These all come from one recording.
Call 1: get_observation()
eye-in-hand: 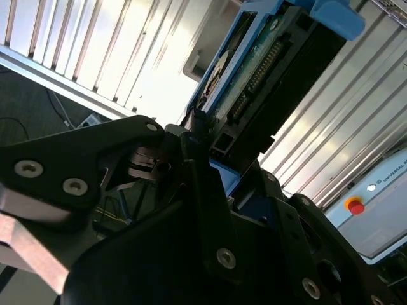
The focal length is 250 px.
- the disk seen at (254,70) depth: 11.1 centimetres
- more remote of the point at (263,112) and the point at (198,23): The point at (198,23)
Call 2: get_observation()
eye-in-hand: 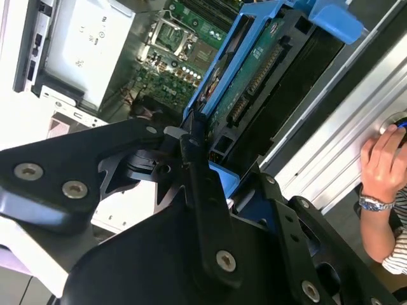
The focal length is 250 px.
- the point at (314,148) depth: 53.5 centimetres
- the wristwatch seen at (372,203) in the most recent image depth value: 56.2 centimetres
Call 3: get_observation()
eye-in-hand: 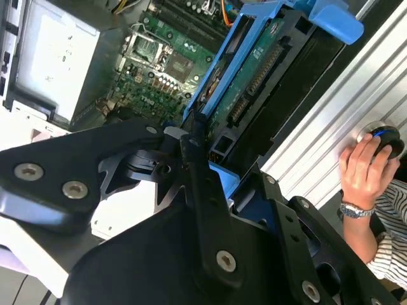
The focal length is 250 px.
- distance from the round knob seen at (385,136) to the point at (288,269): 50.5 centimetres
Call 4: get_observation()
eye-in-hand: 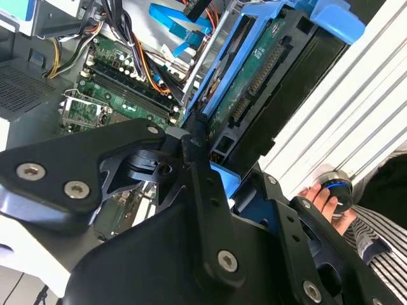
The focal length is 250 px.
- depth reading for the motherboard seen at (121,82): 37.5 centimetres
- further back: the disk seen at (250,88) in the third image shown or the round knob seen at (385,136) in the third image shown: The round knob
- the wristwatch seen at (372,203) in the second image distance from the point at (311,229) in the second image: 57.0 centimetres
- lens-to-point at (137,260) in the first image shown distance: 6.3 centimetres
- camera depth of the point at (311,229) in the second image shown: 10.9 centimetres
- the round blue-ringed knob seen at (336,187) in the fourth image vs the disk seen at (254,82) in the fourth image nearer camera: The disk
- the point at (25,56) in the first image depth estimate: 44.1 centimetres
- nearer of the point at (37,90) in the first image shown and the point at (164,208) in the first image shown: The point at (164,208) in the first image shown
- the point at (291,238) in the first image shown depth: 8.7 centimetres
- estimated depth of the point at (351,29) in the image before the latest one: 9.7 centimetres
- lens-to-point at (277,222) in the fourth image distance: 9.3 centimetres
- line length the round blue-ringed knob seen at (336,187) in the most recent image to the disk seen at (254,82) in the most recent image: 42.5 centimetres
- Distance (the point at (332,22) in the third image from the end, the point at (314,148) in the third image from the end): 48.0 centimetres
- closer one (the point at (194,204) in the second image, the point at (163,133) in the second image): The point at (194,204) in the second image
